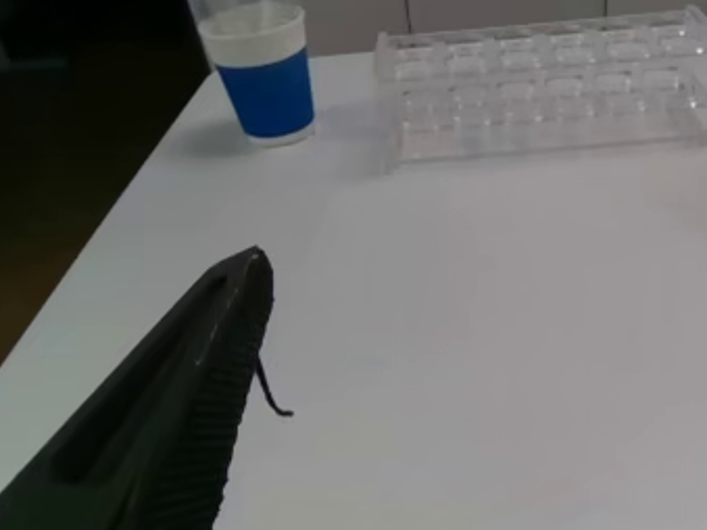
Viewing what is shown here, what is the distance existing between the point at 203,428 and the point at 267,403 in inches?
9.95

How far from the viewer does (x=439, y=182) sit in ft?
1.54

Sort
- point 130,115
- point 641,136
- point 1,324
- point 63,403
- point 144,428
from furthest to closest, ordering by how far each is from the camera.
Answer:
1. point 130,115
2. point 1,324
3. point 641,136
4. point 63,403
5. point 144,428

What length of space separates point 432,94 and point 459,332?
0.662ft

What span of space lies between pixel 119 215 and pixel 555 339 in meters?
0.33

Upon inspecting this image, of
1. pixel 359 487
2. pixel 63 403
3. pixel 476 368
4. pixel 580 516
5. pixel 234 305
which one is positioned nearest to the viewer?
pixel 234 305

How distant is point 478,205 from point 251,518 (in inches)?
9.65

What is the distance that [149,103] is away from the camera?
2.65 meters

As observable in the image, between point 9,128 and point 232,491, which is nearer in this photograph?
point 232,491

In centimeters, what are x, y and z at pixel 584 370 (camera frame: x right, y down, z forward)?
(11.2, 5.1, 31.2)

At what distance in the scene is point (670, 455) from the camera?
0.873 ft

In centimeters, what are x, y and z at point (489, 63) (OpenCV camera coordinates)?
(9.6, -14.0, 46.8)

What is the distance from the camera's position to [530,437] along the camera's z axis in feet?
0.95

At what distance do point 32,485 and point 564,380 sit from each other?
27.3 centimetres

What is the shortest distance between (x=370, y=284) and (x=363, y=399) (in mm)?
87

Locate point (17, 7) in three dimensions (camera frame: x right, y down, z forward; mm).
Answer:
(-1457, -1134, 3309)

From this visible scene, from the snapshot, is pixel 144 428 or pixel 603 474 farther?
pixel 603 474

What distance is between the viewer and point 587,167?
1.486 feet

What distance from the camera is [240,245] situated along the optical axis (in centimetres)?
45.3

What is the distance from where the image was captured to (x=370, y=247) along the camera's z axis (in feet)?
1.40

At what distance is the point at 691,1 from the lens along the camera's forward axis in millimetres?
1174

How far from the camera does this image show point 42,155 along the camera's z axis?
246.0cm

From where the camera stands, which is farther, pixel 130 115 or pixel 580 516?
pixel 130 115
